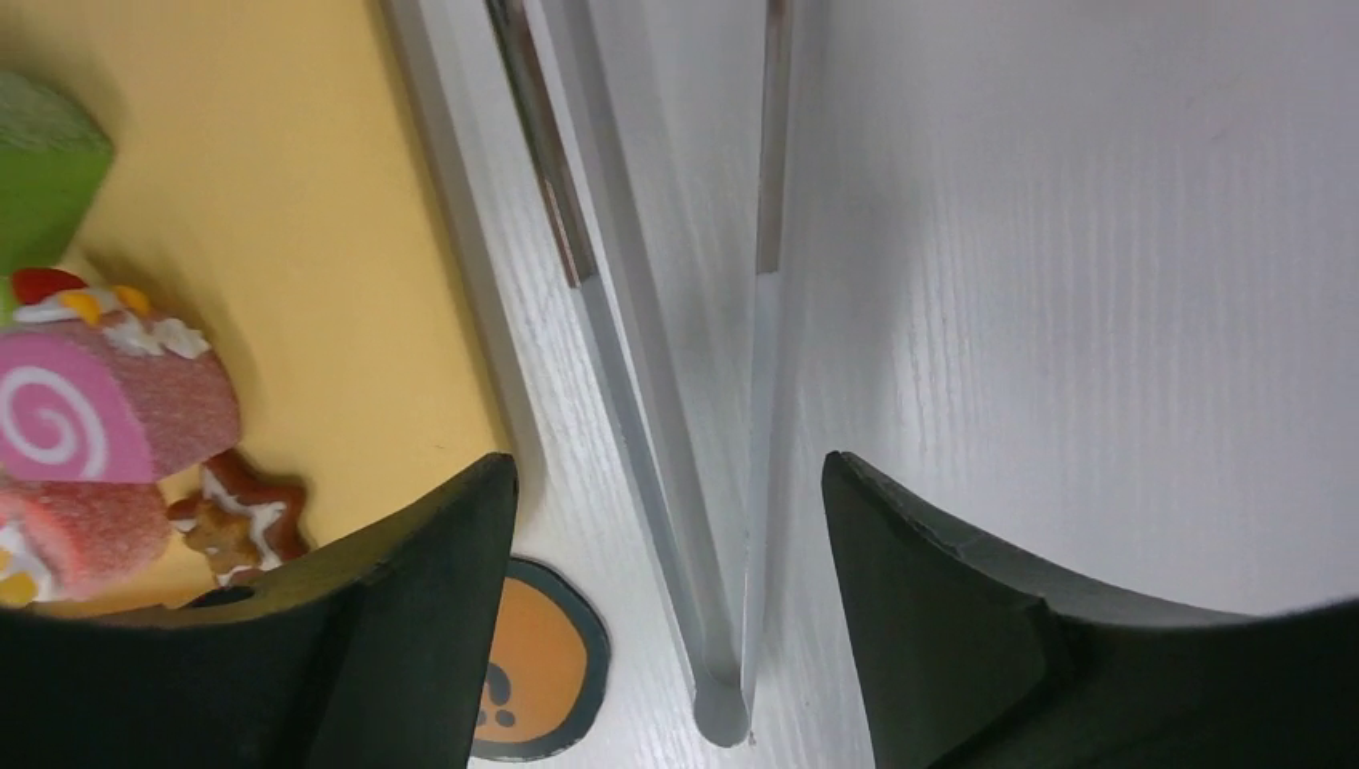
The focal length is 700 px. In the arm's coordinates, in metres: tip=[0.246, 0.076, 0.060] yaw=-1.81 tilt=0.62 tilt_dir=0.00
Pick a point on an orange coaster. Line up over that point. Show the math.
Orange coaster: pixel (550, 648)
Where the gripper would land: (700, 394)
Error right in the picture ≈ -0.050 m
Error up in the picture ≈ -0.094 m
Picture right, in the arm's axes = (cos(yaw), sin(yaw)) = (cos(-1.81), sin(-1.81)) = (-0.237, -0.972)
Picture up, in the arm's axes = (-sin(yaw), cos(yaw)) = (0.972, -0.237)
Move = error right × picture right + error up × picture up = -0.050 × (-0.237, -0.972) + (-0.094) × (0.972, -0.237) = (-0.080, 0.071) m
Goal = tip + move = (0.246, 0.076) + (-0.080, 0.071) = (0.166, 0.147) m
Length of the move = √((-0.080)² + 0.071²) = 0.107 m
Already lined up (within 0.02 m)? 0.107 ≥ 0.02, so no
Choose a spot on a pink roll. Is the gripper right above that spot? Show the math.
Pink roll: pixel (120, 409)
Where the gripper would land: (700, 394)
Error right in the picture ≈ -0.156 m
Error up in the picture ≈ -0.001 m
Picture right, in the arm's axes = (cos(yaw), sin(yaw)) = (cos(-1.81), sin(-1.81)) = (-0.237, -0.972)
Picture up, in the arm's axes = (-sin(yaw), cos(yaw)) = (0.972, -0.237)
Move = error right × picture right + error up × picture up = -0.156 × (-0.237, -0.972) + (-0.001) × (0.972, -0.237) = (0.036, 0.152) m
Goal = tip + move = (0.246, 0.076) + (0.036, 0.152) = (0.282, 0.228) m
Length of the move = √(0.036² + 0.152²) = 0.156 m
Lined up (within 0.02 m)? 0.156 ≥ 0.02, so no
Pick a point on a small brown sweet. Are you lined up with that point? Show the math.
Small brown sweet: pixel (237, 519)
Where the gripper would land: (700, 394)
Error right in the picture ≈ -0.146 m
Error up in the picture ≈ -0.045 m
Picture right, in the arm's axes = (cos(yaw), sin(yaw)) = (cos(-1.81), sin(-1.81)) = (-0.237, -0.972)
Picture up, in the arm's axes = (-sin(yaw), cos(yaw)) = (0.972, -0.237)
Move = error right × picture right + error up × picture up = -0.146 × (-0.237, -0.972) + (-0.045) × (0.972, -0.237) = (-0.009, 0.153) m
Goal = tip + move = (0.246, 0.076) + (-0.009, 0.153) = (0.237, 0.229) m
Length of the move = √((-0.009)² + 0.153²) = 0.153 m
Lined up (within 0.02 m)? 0.153 ≥ 0.02, so no
